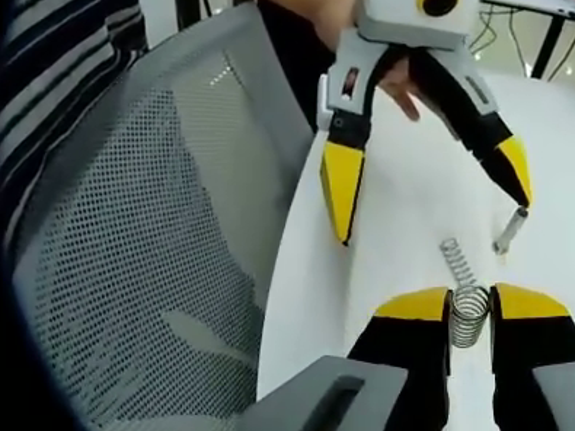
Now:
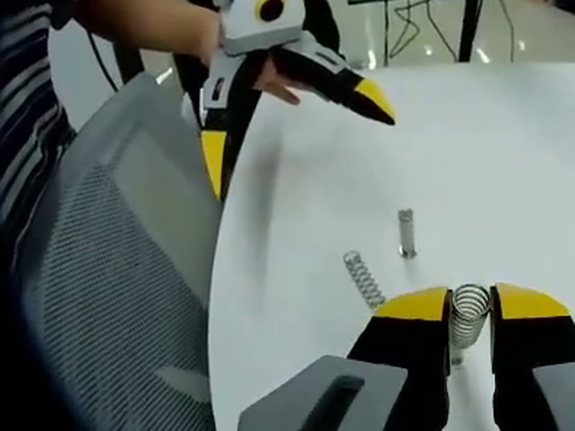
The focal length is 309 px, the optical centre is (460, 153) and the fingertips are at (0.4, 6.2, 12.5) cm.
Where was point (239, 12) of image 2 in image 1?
out of view
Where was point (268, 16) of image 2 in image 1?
[431, 9]
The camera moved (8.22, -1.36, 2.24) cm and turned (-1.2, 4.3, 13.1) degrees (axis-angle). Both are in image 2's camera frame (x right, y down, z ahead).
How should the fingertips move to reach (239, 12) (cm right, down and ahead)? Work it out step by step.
In image 1: out of view, so can't triangulate
Depth ≈ 17.4 cm
Right of the camera ≈ -17.0 cm
Down from the camera ≈ -10.9 cm
From the fingertips = (right, down, depth) - fingertips = (-17.0, -10.9, 17.4) - (0.4, 6.2, 12.5) = (-17.4, -17.1, 4.9) cm
Is that point where the fingertips would close? no
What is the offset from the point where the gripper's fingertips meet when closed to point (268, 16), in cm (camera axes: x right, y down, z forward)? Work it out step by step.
In image 1: (431, 9)
Lens distortion: too large to triangulate
Depth ≈ 19.3 cm
Right of the camera ≈ -15.2 cm
Down from the camera ≈ -10.8 cm
From the fingertips = (right, down, depth) - fingertips = (-15.2, -10.8, 19.3) - (0.4, 6.2, 12.5) = (-15.6, -17.0, 6.8) cm
Is that point where the fingertips would close? no
